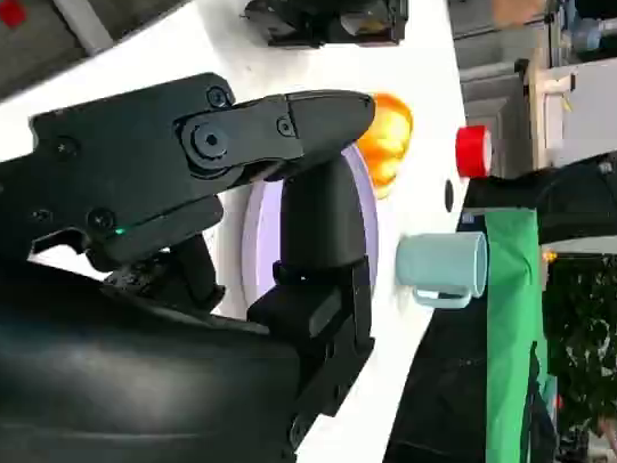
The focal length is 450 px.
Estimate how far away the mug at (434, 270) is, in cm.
55.5
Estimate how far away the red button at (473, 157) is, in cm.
81.3
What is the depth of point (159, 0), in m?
1.16
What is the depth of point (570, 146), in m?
2.17
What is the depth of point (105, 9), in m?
1.03
